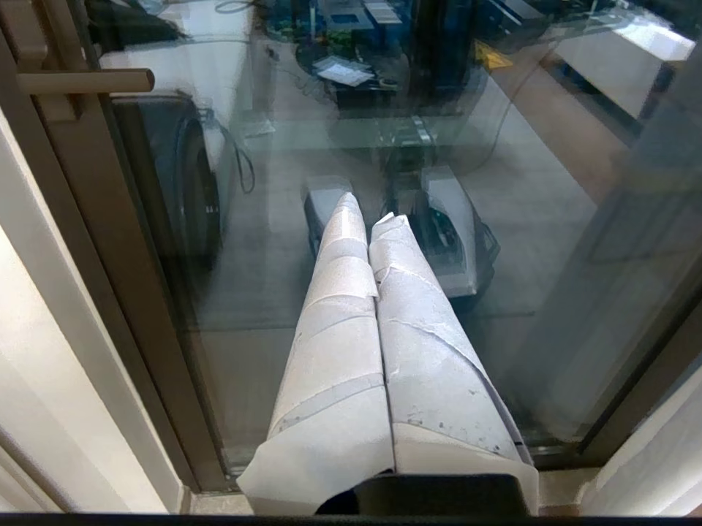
I want to know how far the spot at pixel column 413, row 27 is from the camera.
A. 0.268 m B. 0.522 m C. 1.974 m D. 1.015 m
B.
I want to know how far the door handle at column 84, row 81 is from the camera.
A. 0.444 m B. 0.710 m
A.
I want to know how far the spot at pixel column 638, row 31 is from the camera.
A. 0.550 m B. 0.307 m
A.
I want to know how far the spot at pixel column 532, row 75 is from the camera.
A. 0.357 m B. 0.565 m
B.
I want to know how far the spot at pixel column 202, row 390 is from the camera.
A. 0.935 m B. 1.682 m
A.
I want to know how far the spot at pixel column 253, row 166 is from the camera.
A. 0.928 m B. 0.616 m
B.
Find the distance between the spot at pixel column 219, row 103 and the camera.
A. 0.271 m B. 0.791 m C. 0.553 m D. 0.387 m
C.
Estimate the camera's range to the spot at pixel column 205, row 429.
A. 1.706 m B. 4.820 m C. 2.868 m D. 1.015 m
D.
